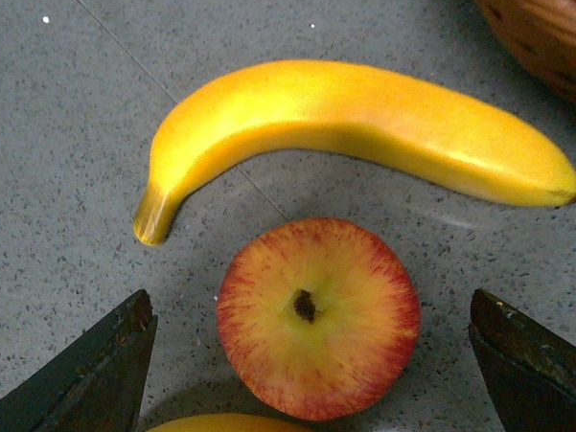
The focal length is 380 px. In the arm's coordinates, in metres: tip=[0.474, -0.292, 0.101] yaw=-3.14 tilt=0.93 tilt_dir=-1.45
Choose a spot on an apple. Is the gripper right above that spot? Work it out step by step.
Apple: at (319, 309)
Where the gripper would land: (304, 303)
Gap right in the picture: about 0.004 m
Gap up in the picture: about -0.002 m
Picture right, in the arm's axes = (cos(yaw), sin(yaw)) = (cos(-3.14), sin(-3.14)) = (-1.000, -0.002)
Picture up, in the arm's axes = (-sin(yaw), cos(yaw)) = (0.002, -1.000)
Move = gap right * picture right + gap up * picture up = 0.004 * (-1.000, -0.002) + (-0.002) * (0.002, -1.000) = (-0.004, 0.002) m
New position = tip + move = (0.474, -0.292) + (-0.004, 0.002) = (0.470, -0.290) m
Distance to move = sqrt((-0.004)^2 + 0.002^2) = 0.004 m
Lined up (within 0.02 m)? 0.004 < 0.02, so yes
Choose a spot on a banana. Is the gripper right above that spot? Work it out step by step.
Banana: at (398, 121)
Where the gripper would land: (304, 303)
Gap right in the picture: about 0.038 m
Gap up in the picture: about 0.077 m
Picture right, in the arm's axes = (cos(yaw), sin(yaw)) = (cos(-3.14), sin(-3.14)) = (-1.000, -0.002)
Picture up, in the arm's axes = (-sin(yaw), cos(yaw)) = (0.002, -1.000)
Move = gap right * picture right + gap up * picture up = 0.038 * (-1.000, -0.002) + 0.077 * (0.002, -1.000) = (-0.038, -0.077) m
New position = tip + move = (0.474, -0.292) + (-0.038, -0.077) = (0.436, -0.369) m
Distance to move = sqrt((-0.038)^2 + (-0.077)^2) = 0.086 m
Lined up (within 0.02 m)? 0.086 >= 0.02, so no
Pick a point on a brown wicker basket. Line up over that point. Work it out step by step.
Brown wicker basket: at (530, 13)
Where the gripper would land: (304, 303)
Gap right in the picture: about 0.084 m
Gap up in the picture: about 0.103 m
Picture right, in the arm's axes = (cos(yaw), sin(yaw)) = (cos(-3.14), sin(-3.14)) = (-1.000, -0.002)
Picture up, in the arm's axes = (-sin(yaw), cos(yaw)) = (0.002, -1.000)
Move = gap right * picture right + gap up * picture up = 0.084 * (-1.000, -0.002) + 0.103 * (0.002, -1.000) = (-0.084, -0.103) m
New position = tip + move = (0.474, -0.292) + (-0.084, -0.103) = (0.390, -0.395) m
Distance to move = sqrt((-0.084)^2 + (-0.103)^2) = 0.133 m
Lined up before moving (within 0.02 m)? 0.133 >= 0.02, so no
